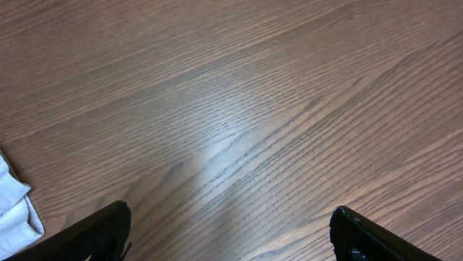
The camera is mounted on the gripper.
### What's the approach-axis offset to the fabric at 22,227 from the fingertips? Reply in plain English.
8.1 centimeters or so.

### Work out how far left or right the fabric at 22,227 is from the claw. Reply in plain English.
19.1 centimeters to the left, approximately.

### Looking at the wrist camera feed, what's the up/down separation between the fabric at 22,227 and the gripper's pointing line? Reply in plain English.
10.0 centimeters down in the tool frame.

